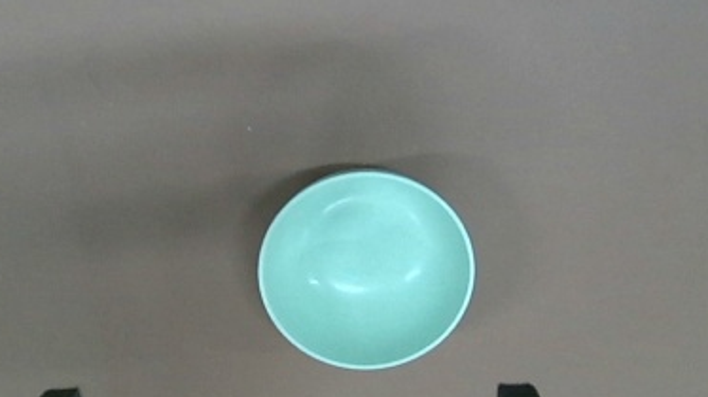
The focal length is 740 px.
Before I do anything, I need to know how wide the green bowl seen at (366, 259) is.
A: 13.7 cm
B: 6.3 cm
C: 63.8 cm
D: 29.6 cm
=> A: 13.7 cm
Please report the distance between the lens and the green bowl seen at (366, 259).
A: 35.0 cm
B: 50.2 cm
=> B: 50.2 cm
